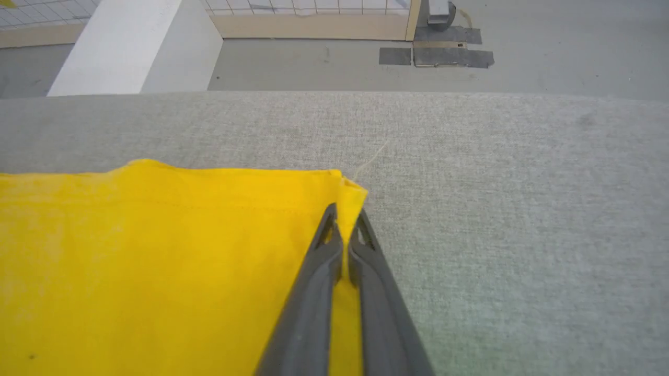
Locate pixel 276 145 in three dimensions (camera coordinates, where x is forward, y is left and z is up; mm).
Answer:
(146, 33, 23)

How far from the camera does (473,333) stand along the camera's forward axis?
101 millimetres

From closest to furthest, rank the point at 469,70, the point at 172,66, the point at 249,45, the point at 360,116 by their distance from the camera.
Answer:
the point at 360,116 < the point at 172,66 < the point at 469,70 < the point at 249,45

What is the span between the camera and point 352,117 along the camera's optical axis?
0.149 m

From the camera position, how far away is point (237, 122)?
0.507 feet

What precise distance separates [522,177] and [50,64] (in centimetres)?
112.2

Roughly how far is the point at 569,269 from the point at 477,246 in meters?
0.039

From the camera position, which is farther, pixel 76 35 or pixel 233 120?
pixel 76 35

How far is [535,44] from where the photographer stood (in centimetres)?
57.4

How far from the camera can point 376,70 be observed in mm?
585

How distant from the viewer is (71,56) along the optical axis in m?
0.491

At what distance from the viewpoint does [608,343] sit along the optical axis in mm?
96

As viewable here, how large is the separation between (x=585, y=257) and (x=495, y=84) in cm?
55.8

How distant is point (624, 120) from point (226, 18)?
27.87 inches

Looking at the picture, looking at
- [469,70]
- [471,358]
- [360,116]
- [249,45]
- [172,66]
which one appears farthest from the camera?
[249,45]

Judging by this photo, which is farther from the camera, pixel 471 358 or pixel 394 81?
pixel 394 81

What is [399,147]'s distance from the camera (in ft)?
0.453

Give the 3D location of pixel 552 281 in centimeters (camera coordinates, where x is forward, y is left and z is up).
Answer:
(10.6, -9.2, -4.0)

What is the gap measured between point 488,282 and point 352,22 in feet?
2.000

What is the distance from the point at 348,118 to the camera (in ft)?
0.488

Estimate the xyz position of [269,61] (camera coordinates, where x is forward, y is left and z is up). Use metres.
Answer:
(0.622, 0.157, 0.303)

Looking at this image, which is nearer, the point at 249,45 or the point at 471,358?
the point at 471,358

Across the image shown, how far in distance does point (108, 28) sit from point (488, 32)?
32.69 inches
